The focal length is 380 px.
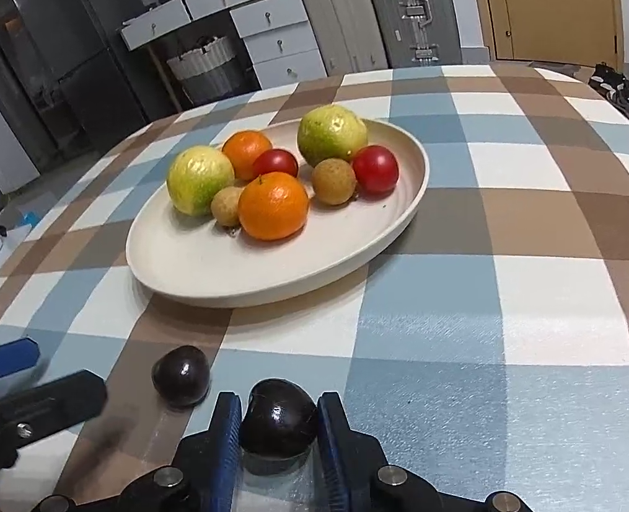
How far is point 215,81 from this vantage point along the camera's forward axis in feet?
5.85

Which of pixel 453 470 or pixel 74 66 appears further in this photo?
pixel 74 66

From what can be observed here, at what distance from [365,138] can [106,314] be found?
205 mm

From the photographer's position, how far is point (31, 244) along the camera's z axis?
14.53 inches

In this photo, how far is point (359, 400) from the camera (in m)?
0.14

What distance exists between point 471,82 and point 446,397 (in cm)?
37.6

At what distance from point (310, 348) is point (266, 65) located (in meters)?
1.84

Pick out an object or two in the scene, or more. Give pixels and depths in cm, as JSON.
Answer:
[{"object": "cream plate", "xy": [197, 260], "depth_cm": 23.0}, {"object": "dark plum", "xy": [181, 374], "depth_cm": 14.6}, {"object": "round table", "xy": [569, 316], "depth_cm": 14.2}]

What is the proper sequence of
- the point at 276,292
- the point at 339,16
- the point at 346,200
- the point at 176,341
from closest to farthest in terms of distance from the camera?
the point at 276,292
the point at 176,341
the point at 346,200
the point at 339,16

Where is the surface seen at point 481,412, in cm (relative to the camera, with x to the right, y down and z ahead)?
(6.4, 5.5, 12.3)

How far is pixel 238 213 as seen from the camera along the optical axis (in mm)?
220

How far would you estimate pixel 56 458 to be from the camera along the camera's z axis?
0.14 m

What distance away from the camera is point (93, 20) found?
1.53 metres

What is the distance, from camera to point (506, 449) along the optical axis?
0.11 meters

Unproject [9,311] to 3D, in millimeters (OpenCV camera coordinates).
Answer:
(-281, 41, 268)

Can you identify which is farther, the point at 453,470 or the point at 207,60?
the point at 207,60

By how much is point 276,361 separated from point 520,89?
38.4cm

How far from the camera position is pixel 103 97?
1.88 meters
